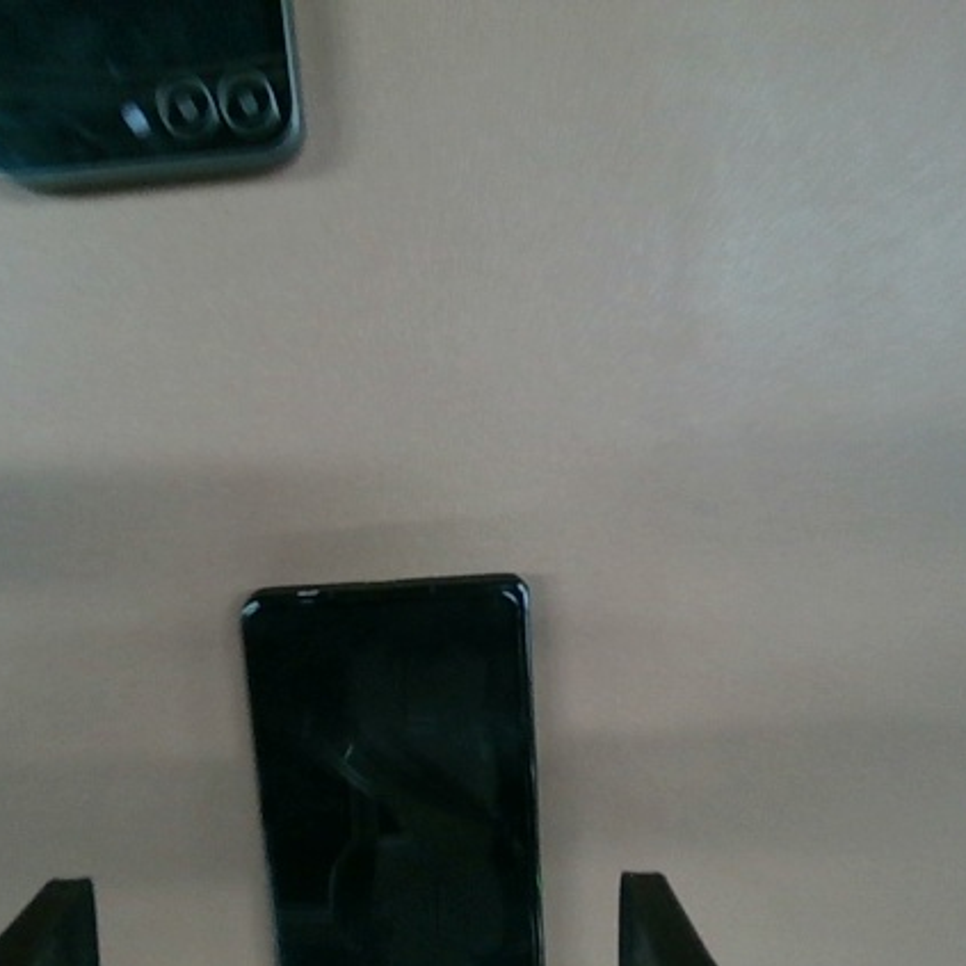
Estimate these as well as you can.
Give the depth of the long black phone @ column 398, row 834 relative to the camera.
A) 0.229 metres
B) 0.354 metres
A
How far left or right should I steer the arm to line up with the long black phone @ column 398, row 834? Use metres.
Right 0.005 metres
